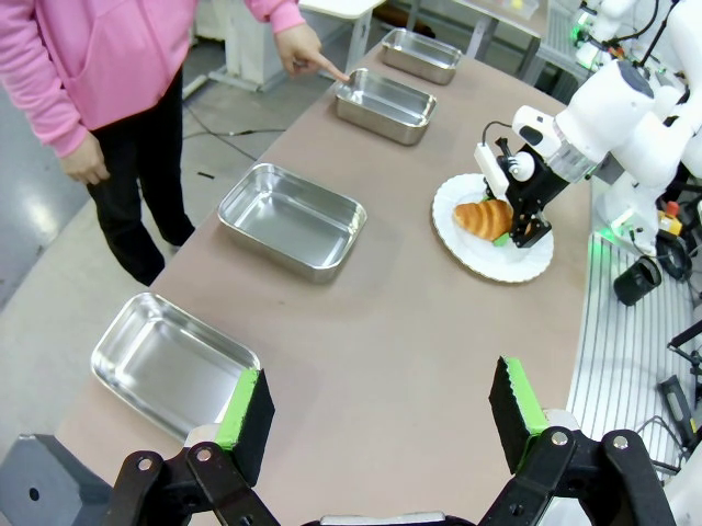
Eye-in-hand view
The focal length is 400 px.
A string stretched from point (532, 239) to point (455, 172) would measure 21.5 cm.
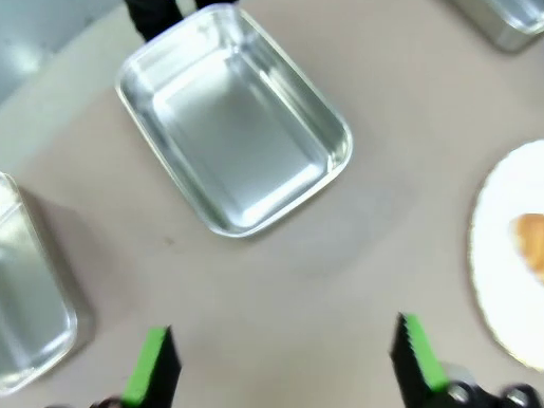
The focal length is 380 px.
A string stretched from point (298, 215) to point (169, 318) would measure 14.2 cm.
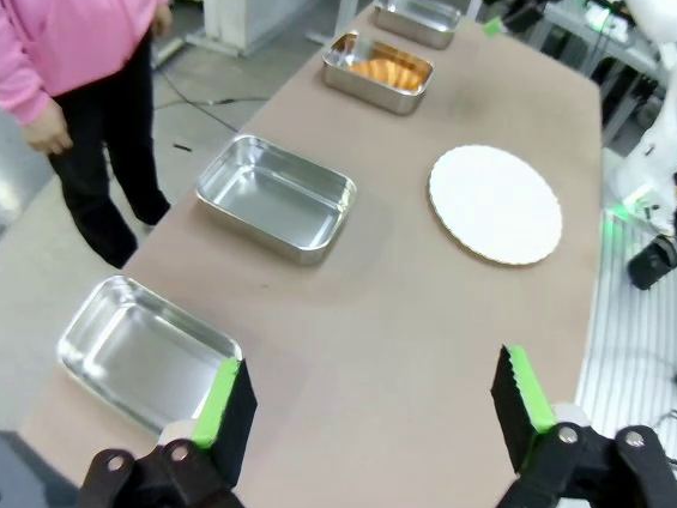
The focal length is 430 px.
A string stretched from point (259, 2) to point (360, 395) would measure 219.0 cm.
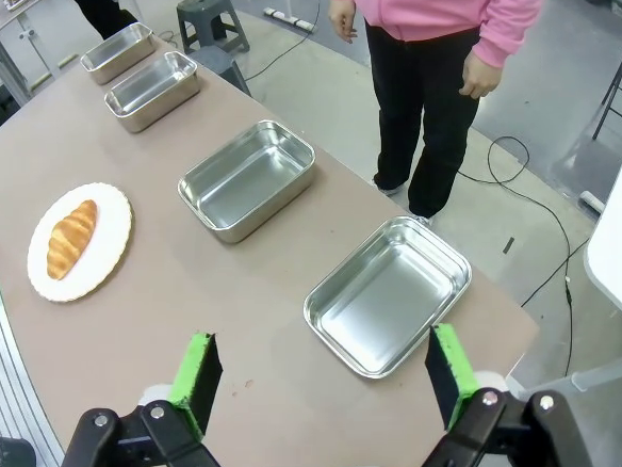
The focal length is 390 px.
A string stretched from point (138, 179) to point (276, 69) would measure 180.8 cm.
